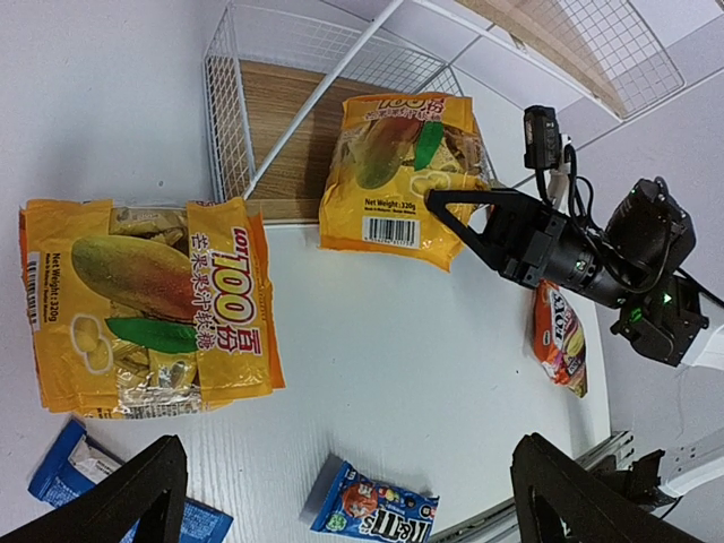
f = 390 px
Scanning the photo from its left edge to its right, does the centre come before or after the big yellow bag near 149,300? Answer: After.
Which direction, left or right, would you tug the blue packet near 76,464 to get it farther from the middle of the image? Answer: Left.
